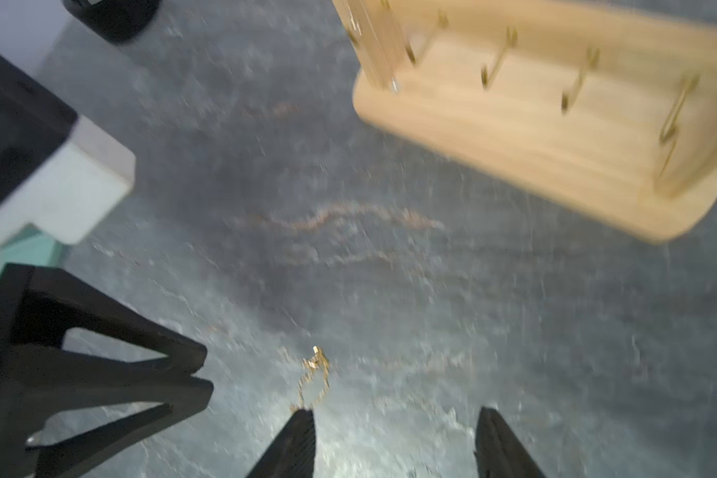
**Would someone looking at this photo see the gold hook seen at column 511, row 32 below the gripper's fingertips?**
no

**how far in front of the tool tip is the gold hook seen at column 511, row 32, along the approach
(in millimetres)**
127 mm

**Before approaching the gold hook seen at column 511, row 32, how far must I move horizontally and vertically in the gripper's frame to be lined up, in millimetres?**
56 mm right and 94 mm up

